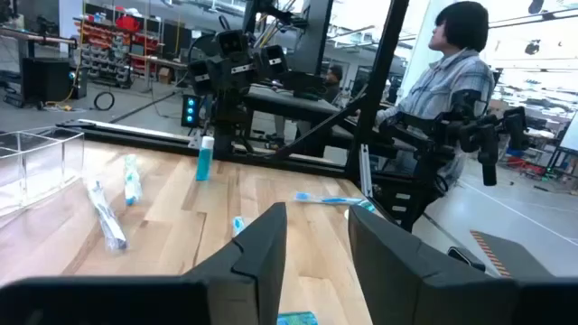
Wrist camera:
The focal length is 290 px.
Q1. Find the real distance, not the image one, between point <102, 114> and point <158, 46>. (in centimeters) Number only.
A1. 118.0

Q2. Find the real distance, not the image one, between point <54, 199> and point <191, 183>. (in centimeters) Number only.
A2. 17.5

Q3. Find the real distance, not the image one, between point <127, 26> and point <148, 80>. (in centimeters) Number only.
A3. 65.6

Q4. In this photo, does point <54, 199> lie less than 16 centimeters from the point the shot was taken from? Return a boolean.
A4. false

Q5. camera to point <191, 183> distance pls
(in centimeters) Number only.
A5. 47.5

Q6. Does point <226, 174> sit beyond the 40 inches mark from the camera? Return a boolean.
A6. false

